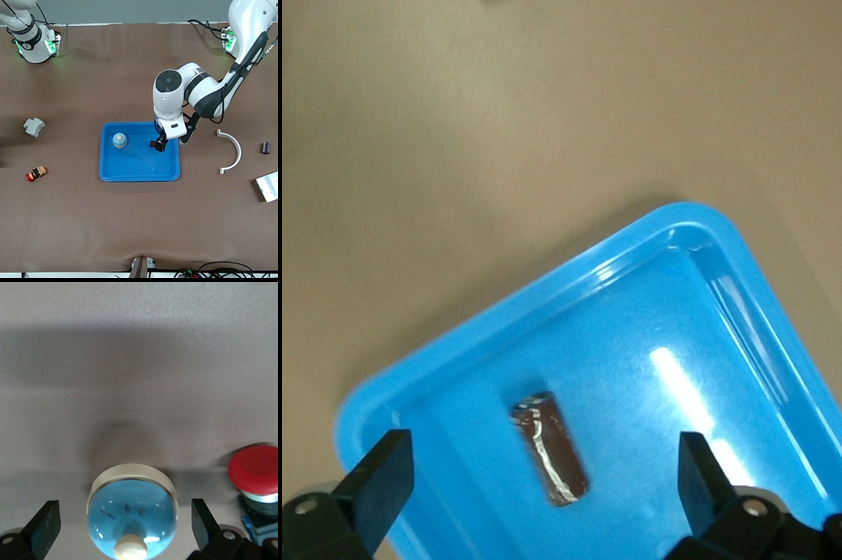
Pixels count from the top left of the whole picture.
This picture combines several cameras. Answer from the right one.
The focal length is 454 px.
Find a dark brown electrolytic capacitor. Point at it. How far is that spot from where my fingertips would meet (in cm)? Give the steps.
Where the fingertips would meet: at (545, 455), depth ≈ 16.4 cm
Dark brown electrolytic capacitor: at (548, 450), depth ≈ 26.9 cm
Forward = object depth − fingertip depth = 26.9 − 16.4 = 10.5 cm
Right of the fingertips ≈ -0.5 cm
Down from the fingertips ≈ 3.6 cm
Distance = √(forward² + right² + down²) = √(10.5² + (-0.5)² + 3.6²) = 11.1 cm
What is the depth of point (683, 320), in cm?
29.0
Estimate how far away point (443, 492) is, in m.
0.283
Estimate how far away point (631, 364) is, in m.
0.289
